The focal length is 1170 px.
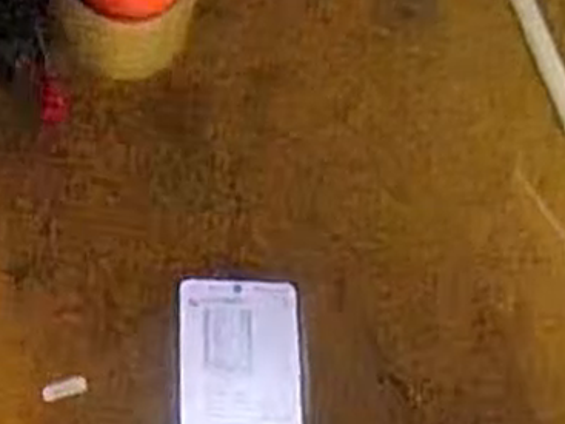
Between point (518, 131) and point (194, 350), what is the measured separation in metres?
0.275

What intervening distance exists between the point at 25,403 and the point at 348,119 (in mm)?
290

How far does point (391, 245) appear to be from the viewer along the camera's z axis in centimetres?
75.4

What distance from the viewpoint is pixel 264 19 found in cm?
81.6

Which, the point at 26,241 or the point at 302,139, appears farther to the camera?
the point at 302,139

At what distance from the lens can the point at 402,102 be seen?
0.805 meters

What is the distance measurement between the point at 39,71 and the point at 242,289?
18.9cm

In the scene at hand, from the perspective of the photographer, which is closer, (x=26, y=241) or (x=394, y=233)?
(x=26, y=241)

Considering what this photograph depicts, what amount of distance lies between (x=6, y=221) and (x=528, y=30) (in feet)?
1.269

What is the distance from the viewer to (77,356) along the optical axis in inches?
26.64

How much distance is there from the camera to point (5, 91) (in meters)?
0.718

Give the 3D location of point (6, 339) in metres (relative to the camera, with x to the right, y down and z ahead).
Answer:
(-0.158, 0.074, 0.661)

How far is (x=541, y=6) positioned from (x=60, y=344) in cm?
41.6

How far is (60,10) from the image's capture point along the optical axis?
0.726 m

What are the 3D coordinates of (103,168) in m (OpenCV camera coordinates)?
(-0.111, -0.027, 0.726)

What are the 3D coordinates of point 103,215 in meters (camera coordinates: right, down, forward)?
(-0.110, 0.002, 0.714)

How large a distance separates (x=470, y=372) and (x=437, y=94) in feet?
0.644

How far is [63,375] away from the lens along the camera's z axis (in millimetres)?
670

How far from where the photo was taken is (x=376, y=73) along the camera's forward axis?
2.661ft

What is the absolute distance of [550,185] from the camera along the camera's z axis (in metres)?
0.790
